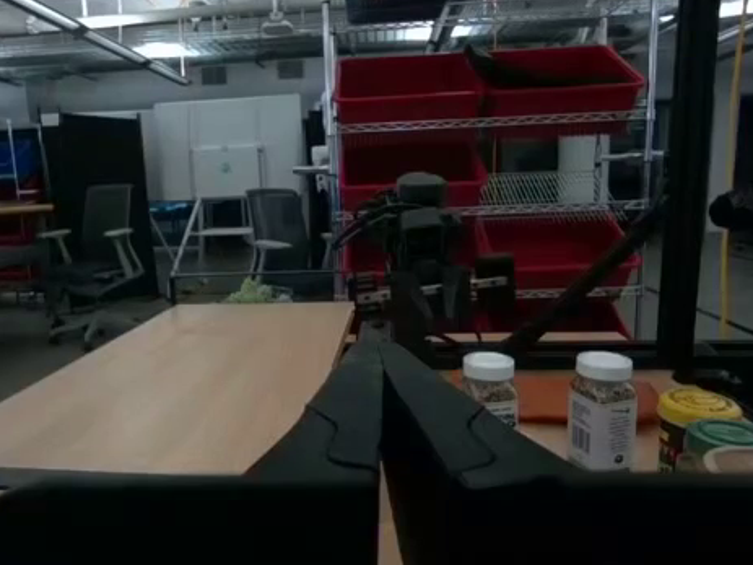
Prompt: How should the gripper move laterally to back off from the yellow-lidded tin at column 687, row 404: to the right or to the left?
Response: left

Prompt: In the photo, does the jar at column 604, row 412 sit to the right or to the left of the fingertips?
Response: right

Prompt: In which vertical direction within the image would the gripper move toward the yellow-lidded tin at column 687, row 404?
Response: down

